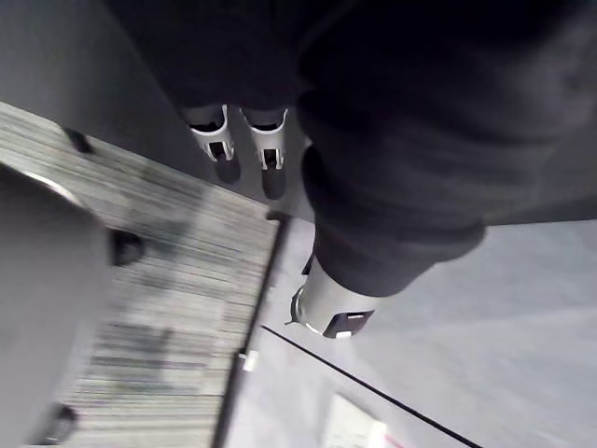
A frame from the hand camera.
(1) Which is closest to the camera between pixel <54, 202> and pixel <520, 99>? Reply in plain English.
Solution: Pixel <520, 99> is closer to the camera.
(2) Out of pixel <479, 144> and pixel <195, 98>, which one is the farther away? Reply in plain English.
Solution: I'd go with pixel <195, 98>.
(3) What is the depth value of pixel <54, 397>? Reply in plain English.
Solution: 7.8 cm or so.
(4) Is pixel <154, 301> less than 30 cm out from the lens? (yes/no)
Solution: no
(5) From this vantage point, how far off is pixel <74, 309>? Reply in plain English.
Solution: About 8.4 cm.
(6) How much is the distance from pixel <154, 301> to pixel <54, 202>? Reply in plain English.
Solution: Around 56.4 cm.
